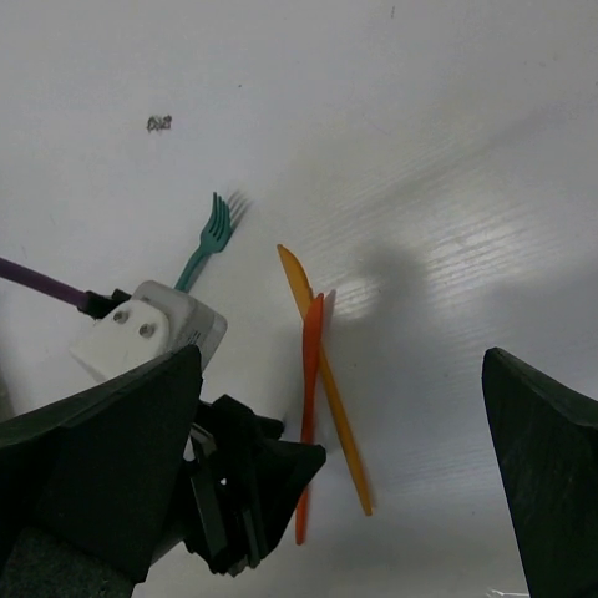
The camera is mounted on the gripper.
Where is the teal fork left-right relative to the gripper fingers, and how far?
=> Left: 0.090 metres.
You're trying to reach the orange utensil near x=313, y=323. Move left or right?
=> Left.
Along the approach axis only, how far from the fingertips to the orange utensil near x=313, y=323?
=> 0.113 metres.
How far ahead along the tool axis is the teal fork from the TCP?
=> 0.189 metres.
